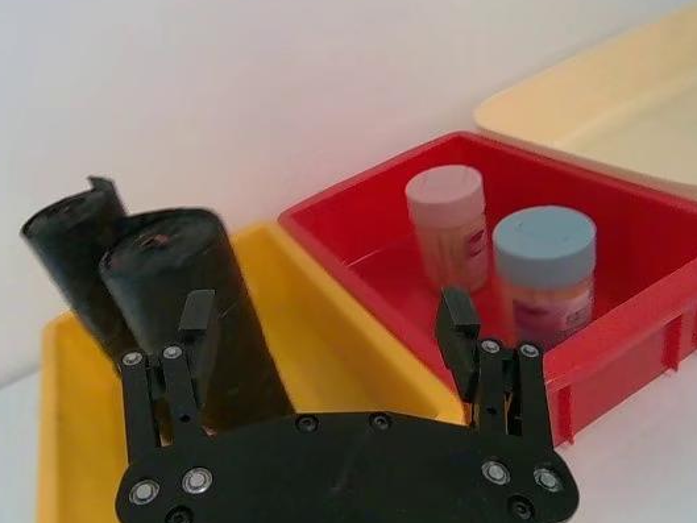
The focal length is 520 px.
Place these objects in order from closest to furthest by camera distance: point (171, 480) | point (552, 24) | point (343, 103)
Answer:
point (171, 480)
point (343, 103)
point (552, 24)

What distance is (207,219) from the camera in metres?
0.186

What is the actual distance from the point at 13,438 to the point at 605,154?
1.810 feet

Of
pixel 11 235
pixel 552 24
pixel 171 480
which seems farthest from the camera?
pixel 552 24

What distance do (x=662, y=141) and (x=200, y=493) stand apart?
0.545 metres

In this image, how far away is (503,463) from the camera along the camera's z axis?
0.109 metres

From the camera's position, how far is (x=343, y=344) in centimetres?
30.1

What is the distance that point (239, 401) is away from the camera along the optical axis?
20.3cm

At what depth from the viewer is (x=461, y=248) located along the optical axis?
0.328m

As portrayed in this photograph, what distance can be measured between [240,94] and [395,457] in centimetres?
35.9

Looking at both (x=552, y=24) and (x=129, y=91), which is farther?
(x=552, y=24)

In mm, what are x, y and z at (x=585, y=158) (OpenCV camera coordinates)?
(150, -65, 334)

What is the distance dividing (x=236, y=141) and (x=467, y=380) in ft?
1.063

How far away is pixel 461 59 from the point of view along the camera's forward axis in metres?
0.502

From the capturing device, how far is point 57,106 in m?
0.347

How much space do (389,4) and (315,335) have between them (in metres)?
0.292

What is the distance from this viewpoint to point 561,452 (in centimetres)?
25.0

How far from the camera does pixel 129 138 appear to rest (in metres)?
0.378

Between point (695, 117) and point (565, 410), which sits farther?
point (695, 117)

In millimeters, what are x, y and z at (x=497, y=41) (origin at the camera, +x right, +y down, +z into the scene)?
(148, -219, 516)

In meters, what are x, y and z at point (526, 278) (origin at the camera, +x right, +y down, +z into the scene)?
(0.086, 0.008, 0.256)

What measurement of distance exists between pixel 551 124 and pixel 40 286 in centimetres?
48.1

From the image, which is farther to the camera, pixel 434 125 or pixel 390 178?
pixel 434 125
